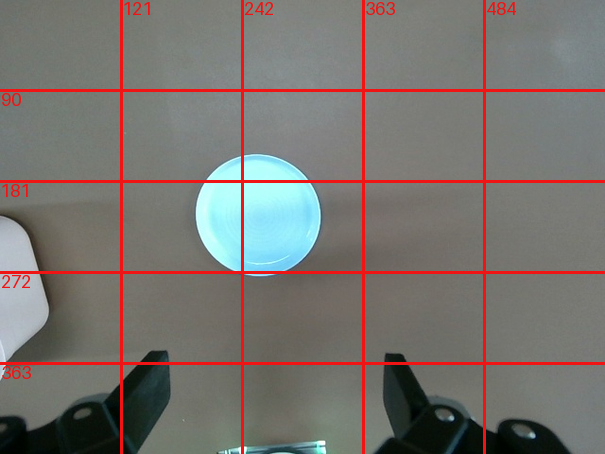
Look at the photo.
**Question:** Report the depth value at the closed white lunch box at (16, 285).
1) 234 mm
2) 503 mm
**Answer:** 2)

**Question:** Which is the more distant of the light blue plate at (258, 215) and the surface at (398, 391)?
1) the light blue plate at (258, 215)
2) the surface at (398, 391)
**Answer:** 1)

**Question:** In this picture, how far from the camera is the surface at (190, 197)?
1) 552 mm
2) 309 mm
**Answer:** 1)

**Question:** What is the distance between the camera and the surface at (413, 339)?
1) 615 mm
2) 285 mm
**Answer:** 1)

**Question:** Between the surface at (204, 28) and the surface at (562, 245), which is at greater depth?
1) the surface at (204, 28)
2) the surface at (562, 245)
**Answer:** 2)

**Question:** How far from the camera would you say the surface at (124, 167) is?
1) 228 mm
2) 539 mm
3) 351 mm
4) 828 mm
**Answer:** 2)

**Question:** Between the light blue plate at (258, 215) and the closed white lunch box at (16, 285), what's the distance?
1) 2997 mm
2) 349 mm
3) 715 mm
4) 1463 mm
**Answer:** 2)

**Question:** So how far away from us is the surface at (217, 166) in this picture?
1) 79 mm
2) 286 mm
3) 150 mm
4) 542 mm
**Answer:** 4)

